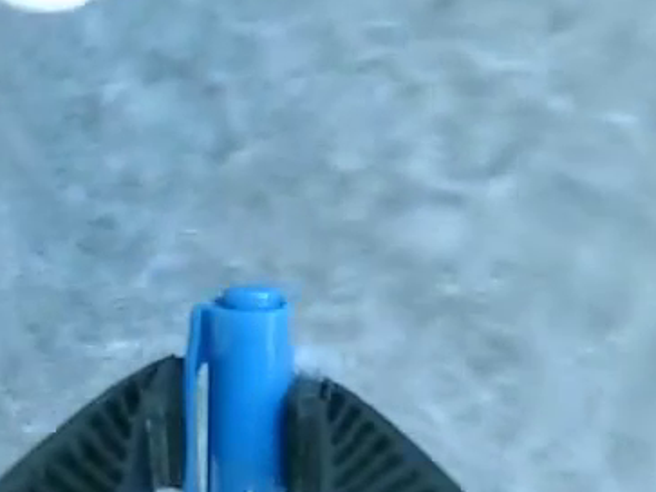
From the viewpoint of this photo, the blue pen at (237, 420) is 120 mm away.
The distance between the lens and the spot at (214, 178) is 188 mm.
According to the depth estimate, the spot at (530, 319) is 197 mm from the camera.
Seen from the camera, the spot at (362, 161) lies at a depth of 191 mm.
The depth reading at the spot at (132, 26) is 184 mm.
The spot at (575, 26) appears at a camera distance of 194 mm.
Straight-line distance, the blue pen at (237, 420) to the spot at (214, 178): 80 mm.
